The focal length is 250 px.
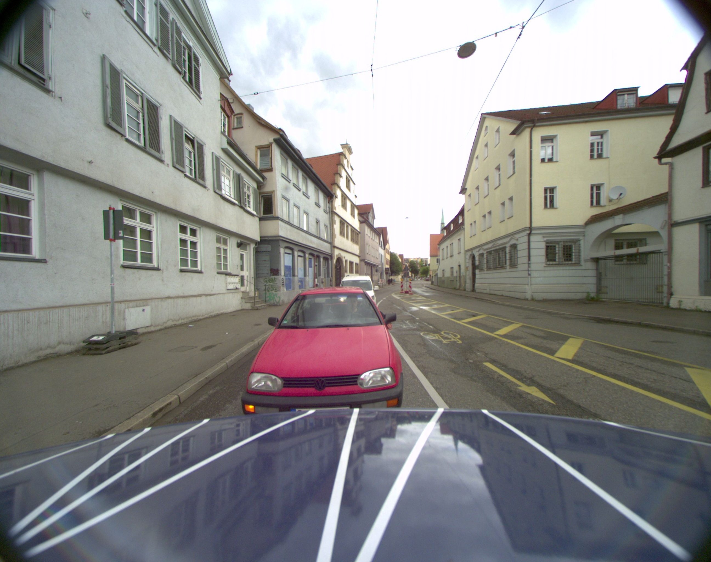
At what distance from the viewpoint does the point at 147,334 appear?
6.69 meters

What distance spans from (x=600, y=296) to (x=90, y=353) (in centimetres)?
2208

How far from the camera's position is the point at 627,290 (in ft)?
48.8

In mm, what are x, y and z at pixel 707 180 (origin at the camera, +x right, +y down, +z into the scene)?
(13215, -3889, 9402)

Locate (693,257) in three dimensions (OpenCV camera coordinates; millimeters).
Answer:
(13226, -1015, 9801)

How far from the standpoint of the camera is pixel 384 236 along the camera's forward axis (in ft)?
199

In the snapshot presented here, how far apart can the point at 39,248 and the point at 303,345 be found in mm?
5552

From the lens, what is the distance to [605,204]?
14.8 meters

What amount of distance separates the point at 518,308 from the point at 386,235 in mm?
49202

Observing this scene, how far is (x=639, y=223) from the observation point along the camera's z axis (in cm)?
1194

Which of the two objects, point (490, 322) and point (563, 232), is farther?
point (563, 232)

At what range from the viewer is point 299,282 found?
56.2 feet

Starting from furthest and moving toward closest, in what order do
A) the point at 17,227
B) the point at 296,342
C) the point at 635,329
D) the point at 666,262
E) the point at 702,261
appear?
the point at 666,262 → the point at 702,261 → the point at 635,329 → the point at 17,227 → the point at 296,342

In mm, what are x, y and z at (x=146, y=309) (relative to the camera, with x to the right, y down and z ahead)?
(-5617, 682, 6657)

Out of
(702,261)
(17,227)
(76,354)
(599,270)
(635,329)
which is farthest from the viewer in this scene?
(599,270)

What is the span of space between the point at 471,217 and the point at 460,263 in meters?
5.94

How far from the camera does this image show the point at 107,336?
562 centimetres

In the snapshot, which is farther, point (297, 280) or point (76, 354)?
point (297, 280)

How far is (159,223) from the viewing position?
24.1ft

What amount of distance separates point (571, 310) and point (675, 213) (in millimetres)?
5433

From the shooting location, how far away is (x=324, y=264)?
22.5 metres

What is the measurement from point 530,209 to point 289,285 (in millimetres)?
15623
